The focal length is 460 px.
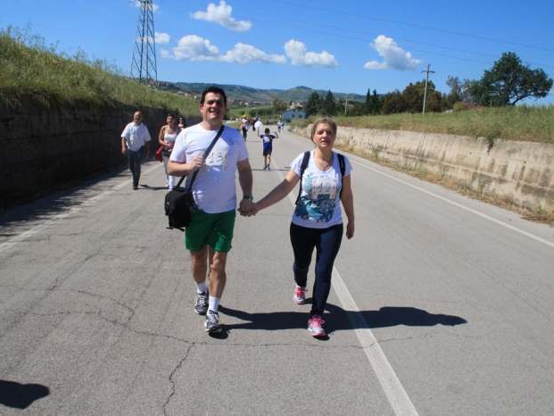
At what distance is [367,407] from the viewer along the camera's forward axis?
9.71ft

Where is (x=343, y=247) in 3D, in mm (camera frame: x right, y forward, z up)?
(979, 6718, -581)

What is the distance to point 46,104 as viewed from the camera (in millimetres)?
11413

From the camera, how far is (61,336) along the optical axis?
12.0 ft

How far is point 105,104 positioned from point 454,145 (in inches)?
481

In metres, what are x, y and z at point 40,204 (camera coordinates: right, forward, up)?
(-4.59, 8.90, 0.06)

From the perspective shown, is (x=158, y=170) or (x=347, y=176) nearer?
(x=347, y=176)

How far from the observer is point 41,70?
42.4ft

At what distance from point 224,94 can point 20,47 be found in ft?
42.4

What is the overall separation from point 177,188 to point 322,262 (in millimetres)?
1387

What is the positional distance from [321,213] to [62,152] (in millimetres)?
10436

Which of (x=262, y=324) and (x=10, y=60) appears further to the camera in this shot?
(x=10, y=60)

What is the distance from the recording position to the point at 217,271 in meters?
3.91

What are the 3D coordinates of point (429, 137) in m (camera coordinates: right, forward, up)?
(5.74, 17.28, 2.64)

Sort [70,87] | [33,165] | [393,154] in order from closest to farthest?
1. [33,165]
2. [70,87]
3. [393,154]

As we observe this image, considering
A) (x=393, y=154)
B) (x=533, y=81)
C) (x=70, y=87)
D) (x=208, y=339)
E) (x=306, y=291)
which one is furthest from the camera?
(x=533, y=81)

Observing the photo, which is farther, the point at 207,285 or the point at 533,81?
the point at 533,81

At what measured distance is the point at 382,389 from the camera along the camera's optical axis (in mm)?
3164

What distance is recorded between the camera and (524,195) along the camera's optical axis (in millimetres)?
10525

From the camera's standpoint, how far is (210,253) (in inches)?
160

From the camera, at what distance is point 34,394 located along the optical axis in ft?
9.55

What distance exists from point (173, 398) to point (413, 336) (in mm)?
2127

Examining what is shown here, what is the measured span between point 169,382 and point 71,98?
1218 centimetres
